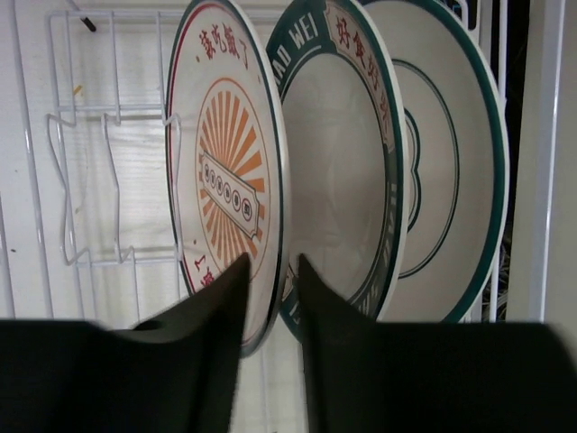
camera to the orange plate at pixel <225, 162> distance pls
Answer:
7.5 inches.
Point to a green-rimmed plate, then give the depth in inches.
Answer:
<339, 180>, 6.3 inches
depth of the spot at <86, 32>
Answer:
10.1 inches.
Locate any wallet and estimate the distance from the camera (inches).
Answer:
Wallet not visible.
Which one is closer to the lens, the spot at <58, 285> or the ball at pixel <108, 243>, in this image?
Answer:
Ball not visible.
